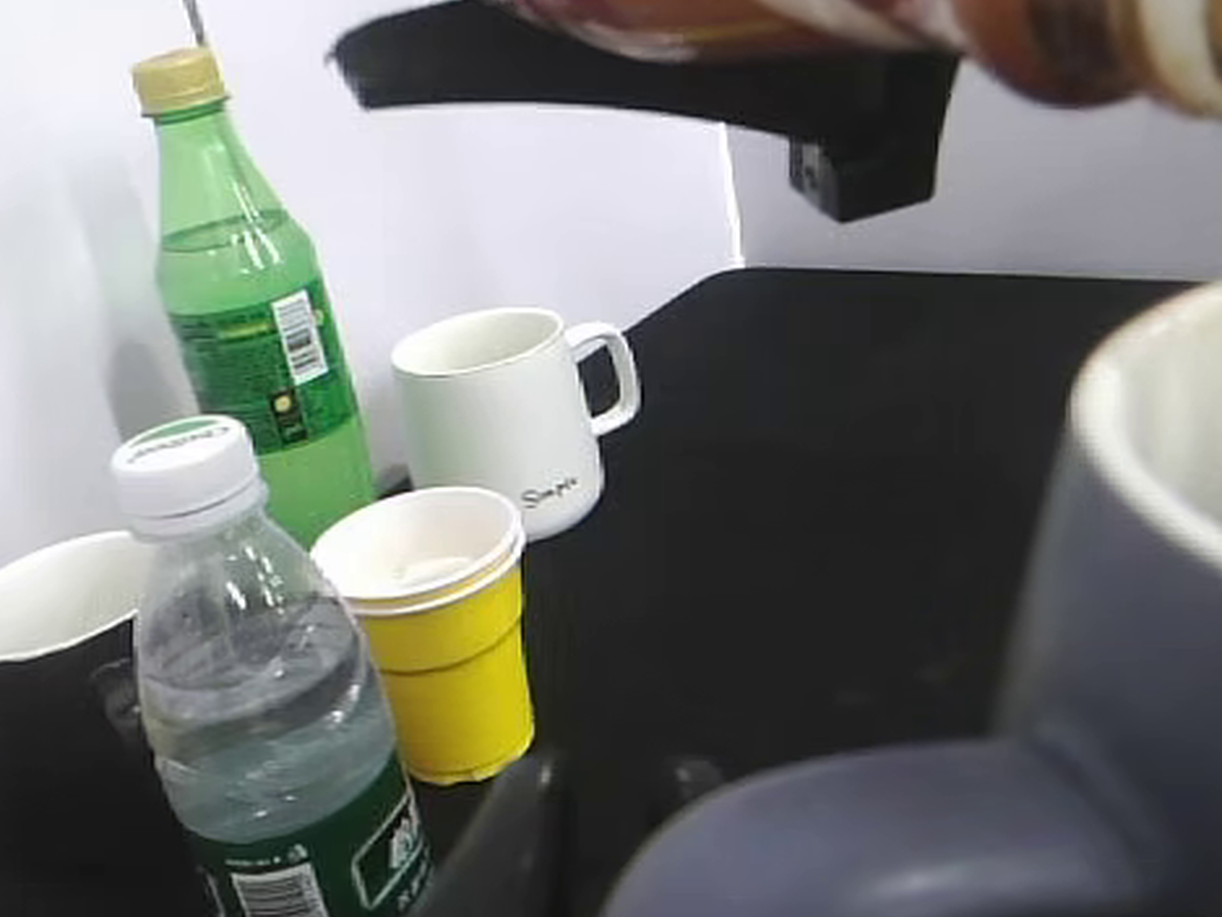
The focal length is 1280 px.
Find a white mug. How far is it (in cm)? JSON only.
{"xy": [501, 420], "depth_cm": 58.2}
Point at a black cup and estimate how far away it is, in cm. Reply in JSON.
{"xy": [48, 767], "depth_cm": 41.2}
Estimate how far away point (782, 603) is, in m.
0.502
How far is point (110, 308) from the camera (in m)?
0.540
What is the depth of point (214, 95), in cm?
47.3
